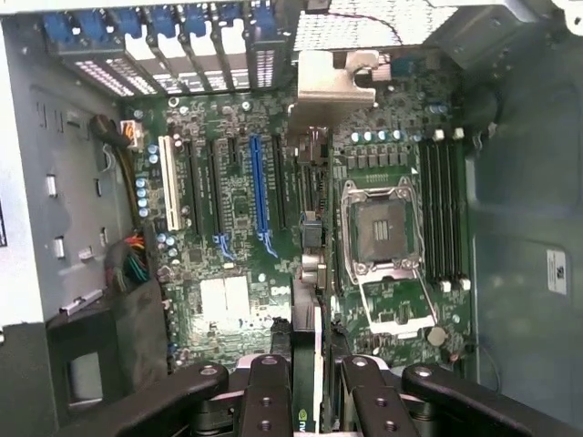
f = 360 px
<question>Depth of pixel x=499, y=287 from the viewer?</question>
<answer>about 321 mm</answer>
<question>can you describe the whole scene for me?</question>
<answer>an open computer case is seen from above, with a green circuit board covered in slots and connectors inside it. a dark gripper reaches in from the bottom edge, around a thin upright part with a metal piece at its far end. there are cables and a dark boxy part on the left side.</answer>
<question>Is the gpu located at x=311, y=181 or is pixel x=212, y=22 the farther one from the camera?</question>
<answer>the gpu located at x=311, y=181</answer>
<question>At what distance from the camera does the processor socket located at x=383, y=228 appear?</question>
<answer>about 355 mm</answer>
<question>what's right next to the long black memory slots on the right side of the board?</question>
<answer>the square processor socket with the metal frame is just to their left.</answer>
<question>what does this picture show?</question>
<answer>it shows the inside of an open desktop computer with a robot-style gripper reaching into it.</answer>
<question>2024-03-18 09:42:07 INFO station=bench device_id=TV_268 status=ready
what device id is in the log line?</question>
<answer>TV_268</answer>
